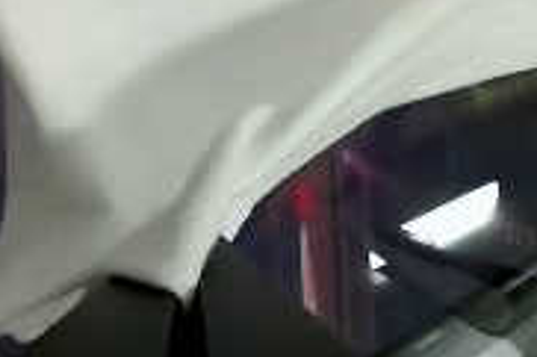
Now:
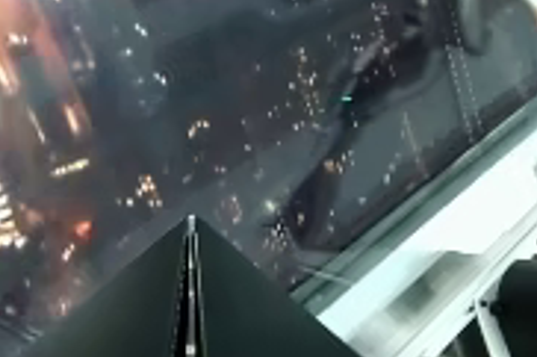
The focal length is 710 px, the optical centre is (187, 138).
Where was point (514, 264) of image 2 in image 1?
out of view
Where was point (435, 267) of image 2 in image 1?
out of view
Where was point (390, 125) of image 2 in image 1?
out of view
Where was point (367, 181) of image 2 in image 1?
out of view
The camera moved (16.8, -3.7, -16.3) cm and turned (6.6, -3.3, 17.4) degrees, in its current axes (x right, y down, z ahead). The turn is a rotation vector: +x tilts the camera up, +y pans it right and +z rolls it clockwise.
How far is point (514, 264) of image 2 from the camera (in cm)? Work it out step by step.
Match in image 1: out of view, so can't triangulate
Depth ≈ 77.9 cm
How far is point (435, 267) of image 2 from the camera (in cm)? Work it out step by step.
Match in image 1: out of view, so can't triangulate
Depth ≈ 73.8 cm
